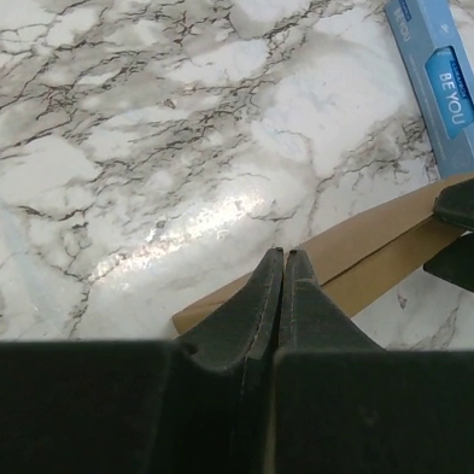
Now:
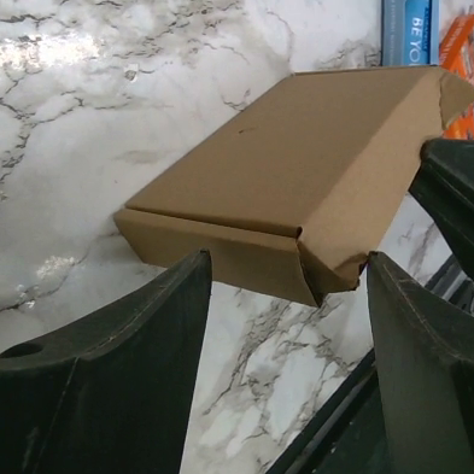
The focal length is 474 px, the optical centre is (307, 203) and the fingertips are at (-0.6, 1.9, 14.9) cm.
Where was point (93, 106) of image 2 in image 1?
[135, 256]
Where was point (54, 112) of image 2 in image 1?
[105, 269]
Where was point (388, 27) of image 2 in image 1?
[420, 92]
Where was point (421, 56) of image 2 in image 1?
[462, 104]
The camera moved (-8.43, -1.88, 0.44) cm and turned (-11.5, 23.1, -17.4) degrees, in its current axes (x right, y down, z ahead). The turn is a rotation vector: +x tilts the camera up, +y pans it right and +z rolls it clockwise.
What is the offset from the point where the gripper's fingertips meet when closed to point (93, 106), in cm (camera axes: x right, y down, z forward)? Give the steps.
In image 1: (135, 256)
Lens distortion: small
Corrected for the turn = (135, 256) rotated by (11.5, -23.1, 17.4) degrees = (-132, 57)
Parallax in x = -132 - 93 = -225 px
Pixels from centre = -132 - 307 = -439 px
Depth = (focal length * move right - pixels from centre * move ahead) / parallax = (474 * (-8.43) - (-439) * 0.44) / (-225) = (-3995.82 - (-193.16)) / (-225) = -3802.66 / (-225) = 16.9 cm
Right of the camera = (x - centre x) * depth / focal length = (93 - 307) * 16.9 / 474 = -7.6 cm
Down from the camera = (y - centre y) * depth / focal length = (106 - 203) * 16.9 / 474 = -3.5 cm
Offset = (right, down, depth) - fingertips = (-7.6, -3.5, 16.9) - (-0.6, 1.9, 14.9) = (-7.0, -5.4, 2.0) cm
Would closing now pinch that exact spot? no
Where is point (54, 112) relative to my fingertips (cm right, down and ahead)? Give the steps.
In image 1: (105, 269)
Lens distortion: small
Corrected for the turn = (105, 269) rotated by (11.5, -23.1, 17.4) degrees = (-186, 58)
Parallax in x = -186 - 54 = -240 px
Pixels from centre = -186 - 307 = -493 px
Depth = (focal length * move right - pixels from centre * move ahead) / parallax = (474 * (-8.43) - (-493) * 0.44) / (-240) = (-3995.82 - (-216.92)) / (-240) = -3778.9 / (-240) = 15.7 cm
Right of the camera = (x - centre x) * depth / focal length = (54 - 307) * 15.7 / 474 = -8.4 cm
Down from the camera = (y - centre y) * depth / focal length = (112 - 203) * 15.7 / 474 = -3.0 cm
Offset = (right, down, depth) - fingertips = (-8.4, -3.0, 15.7) - (-0.6, 1.9, 14.9) = (-7.8, -4.9, 0.8) cm
Would closing now pinch that exact spot? no
